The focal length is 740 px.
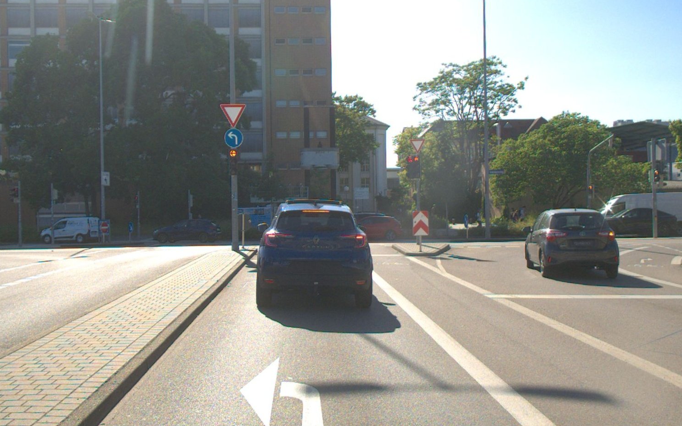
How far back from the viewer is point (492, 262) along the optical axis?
2096 cm

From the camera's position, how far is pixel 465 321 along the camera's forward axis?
10189 mm

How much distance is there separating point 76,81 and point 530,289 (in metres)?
54.4

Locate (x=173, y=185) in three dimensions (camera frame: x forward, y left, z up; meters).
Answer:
(60.39, 13.71, 2.16)

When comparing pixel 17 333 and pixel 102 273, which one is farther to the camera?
pixel 102 273

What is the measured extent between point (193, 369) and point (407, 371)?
2.03m

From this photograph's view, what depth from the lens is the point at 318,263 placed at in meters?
10.8

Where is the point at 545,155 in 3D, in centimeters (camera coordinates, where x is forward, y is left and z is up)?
(5317, -1453, 392)

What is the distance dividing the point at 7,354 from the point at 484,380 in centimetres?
487

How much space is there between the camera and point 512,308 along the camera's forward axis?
11.6m

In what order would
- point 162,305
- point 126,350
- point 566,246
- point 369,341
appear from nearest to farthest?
point 126,350 → point 369,341 → point 162,305 → point 566,246

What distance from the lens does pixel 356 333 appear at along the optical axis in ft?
29.8

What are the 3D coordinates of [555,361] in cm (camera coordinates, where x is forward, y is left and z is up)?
(763, -219, -145)

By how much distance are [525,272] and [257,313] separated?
9.35m

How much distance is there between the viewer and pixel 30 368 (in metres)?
6.28

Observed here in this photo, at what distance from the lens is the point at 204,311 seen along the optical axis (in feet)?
34.5

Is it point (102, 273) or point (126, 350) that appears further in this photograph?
point (102, 273)

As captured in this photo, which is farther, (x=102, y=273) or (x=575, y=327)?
(x=102, y=273)

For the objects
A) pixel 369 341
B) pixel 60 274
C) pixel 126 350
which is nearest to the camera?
pixel 126 350

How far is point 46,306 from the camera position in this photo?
38.0 feet

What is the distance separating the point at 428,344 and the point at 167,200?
60.6 meters

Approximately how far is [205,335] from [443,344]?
2.79 metres

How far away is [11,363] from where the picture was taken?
667cm
